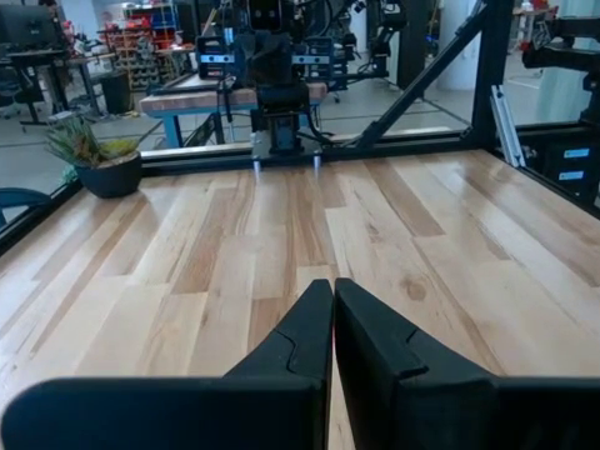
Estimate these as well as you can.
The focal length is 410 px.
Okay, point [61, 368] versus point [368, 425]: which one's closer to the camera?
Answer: point [368, 425]
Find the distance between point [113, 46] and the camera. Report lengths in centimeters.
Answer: 472.9
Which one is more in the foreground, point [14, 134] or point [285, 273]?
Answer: point [285, 273]
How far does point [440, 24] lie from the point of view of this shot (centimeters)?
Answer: 463.7
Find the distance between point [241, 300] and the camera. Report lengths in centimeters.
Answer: 39.0
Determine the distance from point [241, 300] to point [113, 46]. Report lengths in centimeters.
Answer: 529.4
